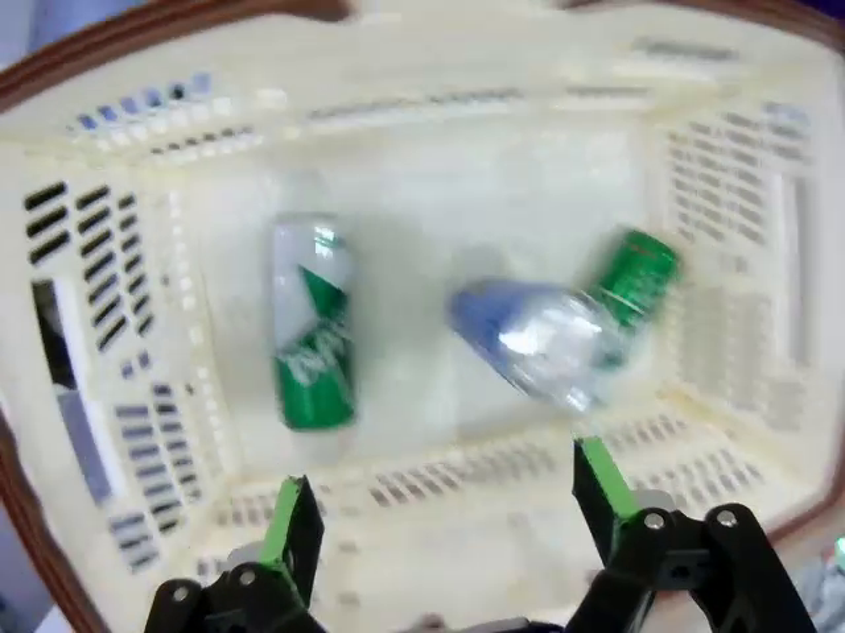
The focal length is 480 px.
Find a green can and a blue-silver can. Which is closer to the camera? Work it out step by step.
Green can: at (631, 284), depth ≈ 29.4 cm
Blue-silver can: at (544, 335), depth ≈ 20.4 cm
Compare the depths: 20.4 < 29.4
Closer to the camera: blue-silver can
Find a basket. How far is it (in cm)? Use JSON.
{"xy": [508, 131], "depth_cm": 31.1}
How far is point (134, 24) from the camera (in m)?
0.102
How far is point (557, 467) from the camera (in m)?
0.297
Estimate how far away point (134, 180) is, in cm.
23.7
